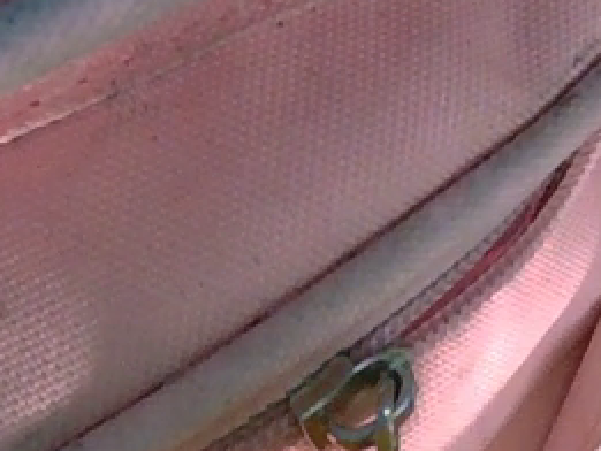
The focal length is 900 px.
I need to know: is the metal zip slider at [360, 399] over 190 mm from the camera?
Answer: Nope
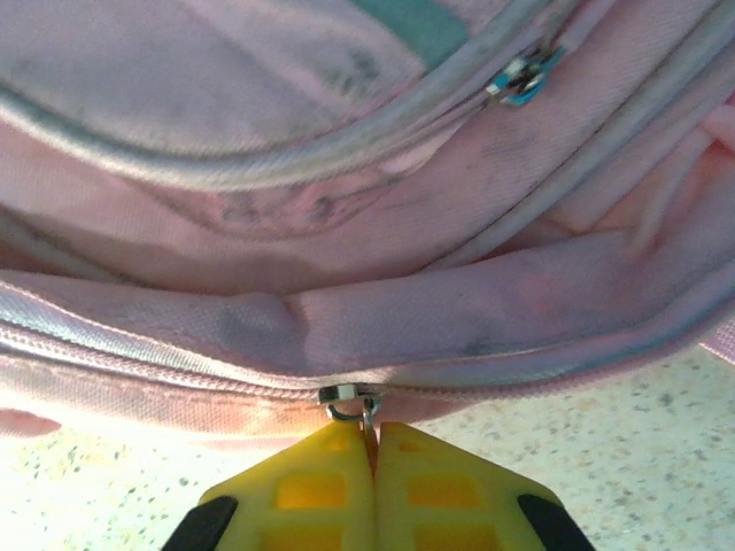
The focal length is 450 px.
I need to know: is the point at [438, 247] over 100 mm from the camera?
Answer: Yep
